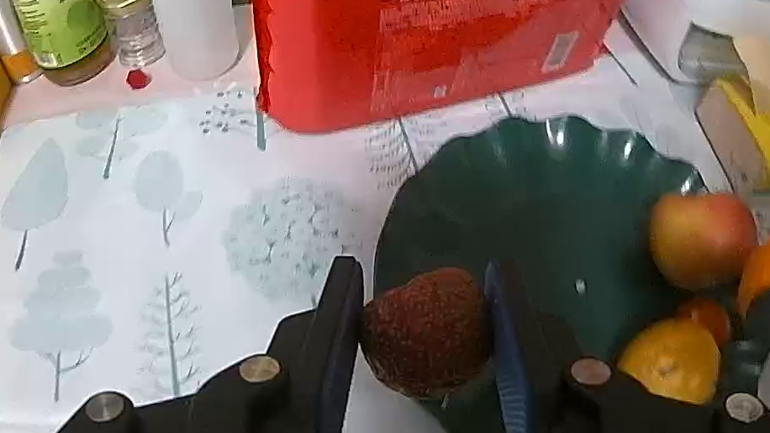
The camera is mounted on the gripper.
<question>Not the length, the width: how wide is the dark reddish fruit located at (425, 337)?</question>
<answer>2.7 cm</answer>
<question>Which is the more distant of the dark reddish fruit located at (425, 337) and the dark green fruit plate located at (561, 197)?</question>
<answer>the dark green fruit plate</answer>
